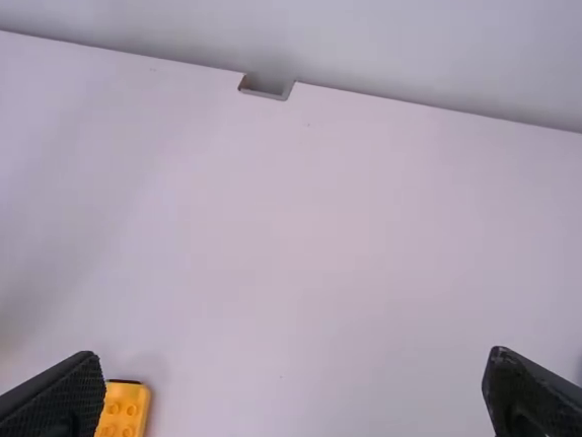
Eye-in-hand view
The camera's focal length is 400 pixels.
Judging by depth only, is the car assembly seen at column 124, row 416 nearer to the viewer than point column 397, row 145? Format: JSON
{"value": true}

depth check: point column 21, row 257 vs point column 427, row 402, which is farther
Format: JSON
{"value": "point column 21, row 257"}

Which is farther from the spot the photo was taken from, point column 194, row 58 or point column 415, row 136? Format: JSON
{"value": "point column 194, row 58"}

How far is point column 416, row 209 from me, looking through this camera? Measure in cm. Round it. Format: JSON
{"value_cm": 38}

